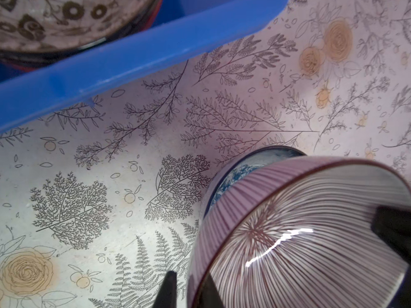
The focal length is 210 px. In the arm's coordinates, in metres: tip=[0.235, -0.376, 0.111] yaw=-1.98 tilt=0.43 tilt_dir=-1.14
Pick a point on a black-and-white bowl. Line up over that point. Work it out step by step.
Black-and-white bowl: at (28, 8)
Where the gripper would land: (153, 206)
Gap right in the image ~ -0.066 m
Gap up in the image ~ 0.120 m
Image right, in the arm's axes = (cos(yaw), sin(yaw)) = (cos(-1.98), sin(-1.98)) = (-0.398, -0.917)
Image up, in the arm's axes = (-sin(yaw), cos(yaw)) = (0.917, -0.398)
Move = gap right * image right + gap up * image up = -0.066 * (-0.398, -0.917) + 0.120 * (0.917, -0.398) = (0.136, 0.013) m
Target = tip + move = (0.235, -0.376) + (0.136, 0.013) = (0.371, -0.363) m
Distance to move = sqrt(0.136**2 + 0.013**2) = 0.137 m
Lined up to begin with (within 0.02 m)? 0.137 >= 0.02, so no
